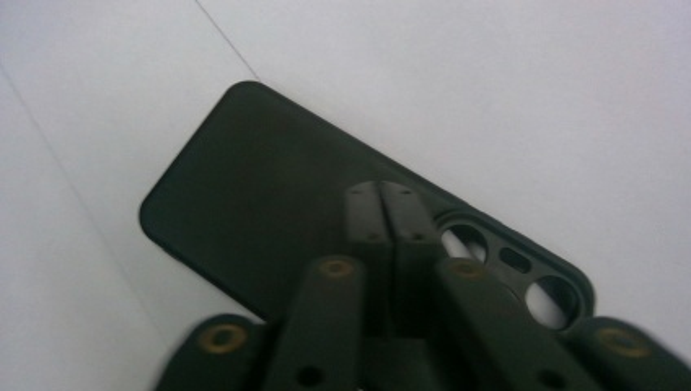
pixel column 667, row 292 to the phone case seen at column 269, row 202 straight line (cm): 15
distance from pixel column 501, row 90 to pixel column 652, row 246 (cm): 9
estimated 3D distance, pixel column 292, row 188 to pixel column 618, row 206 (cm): 13
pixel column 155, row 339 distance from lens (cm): 14
